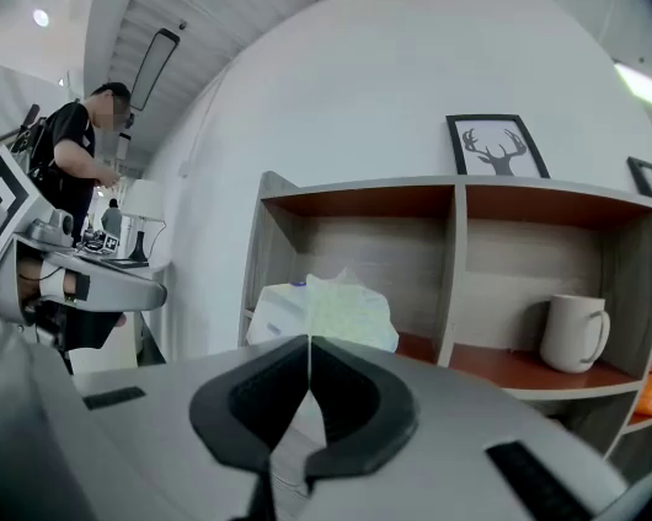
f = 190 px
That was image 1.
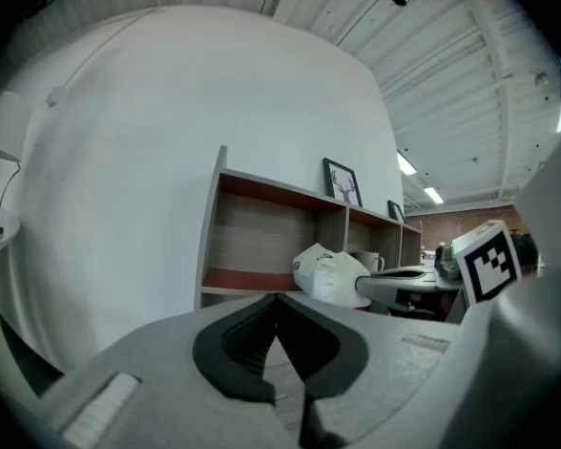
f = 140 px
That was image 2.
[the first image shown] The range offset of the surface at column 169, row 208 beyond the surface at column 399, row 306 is 73 cm.
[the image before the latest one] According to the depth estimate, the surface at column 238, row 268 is 54 cm from the camera.
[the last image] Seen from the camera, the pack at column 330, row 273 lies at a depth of 18 cm.
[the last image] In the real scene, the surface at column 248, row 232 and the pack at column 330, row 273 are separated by 26 cm, point to point.
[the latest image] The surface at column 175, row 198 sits 31 cm from the camera.
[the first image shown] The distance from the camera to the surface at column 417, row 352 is 23 cm.
